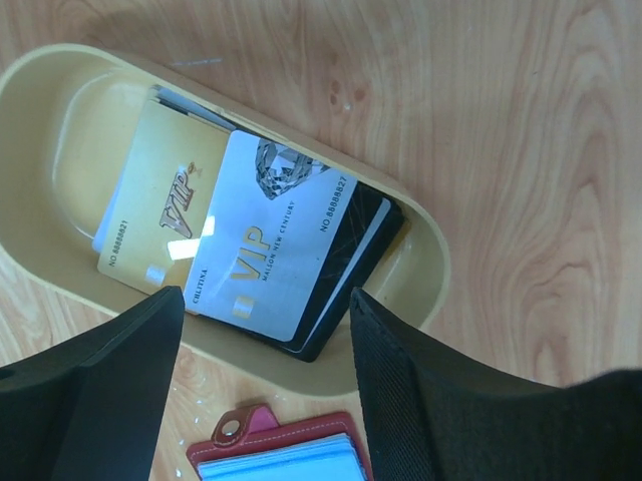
**Question:** how much behind the oval tan tray at (18, 130) is the surface at (431, 204)
**Answer:** About 1.7 in.

**Question:** Of the card holder at (279, 456) and the greyish-white card at (274, 235), which lies nearer to the camera?
**Answer:** The greyish-white card.

**Question:** how far away is the gold card at (158, 205) from the greyish-white card at (274, 235)
**Answer:** About 2.1 in.

**Question:** What depth does the camera see the gold card at (158, 205) at?
**Answer:** About 7.2 in.

**Question:** Tell me the distance from the viewpoint to the surface at (512, 366).
**Answer:** About 9.3 in.

**Question:** Not the pixel distance, the real one: how far is the oval tan tray at (18, 130) from the card holder at (279, 456)?
**Answer:** About 8.4 in.

